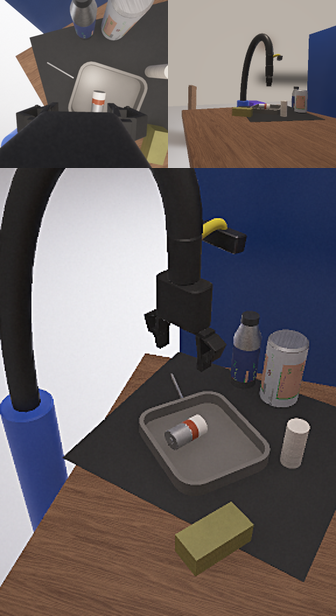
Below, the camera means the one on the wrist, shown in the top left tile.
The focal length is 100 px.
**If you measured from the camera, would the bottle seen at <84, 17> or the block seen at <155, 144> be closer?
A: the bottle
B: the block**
A

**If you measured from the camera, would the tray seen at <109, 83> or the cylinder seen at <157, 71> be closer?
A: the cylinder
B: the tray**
A

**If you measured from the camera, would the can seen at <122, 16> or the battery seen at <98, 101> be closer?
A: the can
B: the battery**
A

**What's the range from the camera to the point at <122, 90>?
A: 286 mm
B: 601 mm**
A

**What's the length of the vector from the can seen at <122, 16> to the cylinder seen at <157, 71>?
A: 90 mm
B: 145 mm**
B

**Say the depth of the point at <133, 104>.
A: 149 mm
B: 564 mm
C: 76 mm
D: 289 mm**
D

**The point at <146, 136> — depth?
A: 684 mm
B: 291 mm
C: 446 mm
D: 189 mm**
B

